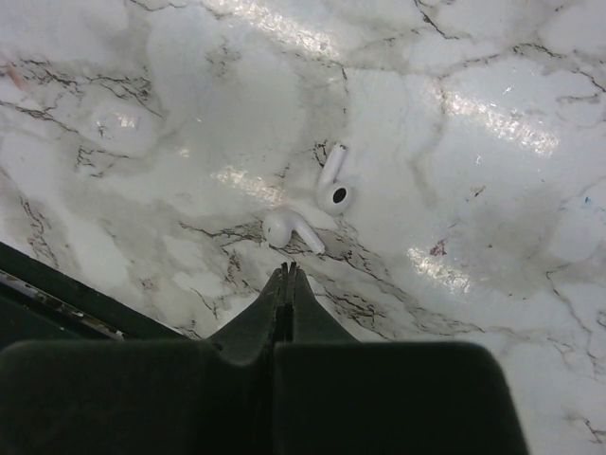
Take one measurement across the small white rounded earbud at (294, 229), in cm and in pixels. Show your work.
Actual size ≈ 2.5 cm
Endpoints: (264, 225), (314, 233)
Apparent size = √((314 − 264)² + (233 − 225)²) = 51 px
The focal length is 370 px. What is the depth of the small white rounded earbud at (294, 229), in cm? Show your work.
Distance from the camera = focal length × actual size / apparent size = 370 × 2.5 / 51 = 18.1 cm
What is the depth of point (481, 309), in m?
0.179
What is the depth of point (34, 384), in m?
0.032
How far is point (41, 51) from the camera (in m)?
0.175
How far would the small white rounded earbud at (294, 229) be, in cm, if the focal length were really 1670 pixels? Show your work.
Distance from the camera = focal length × actual size / apparent size = 1670 × 2.5 / 51 = 81.9 cm
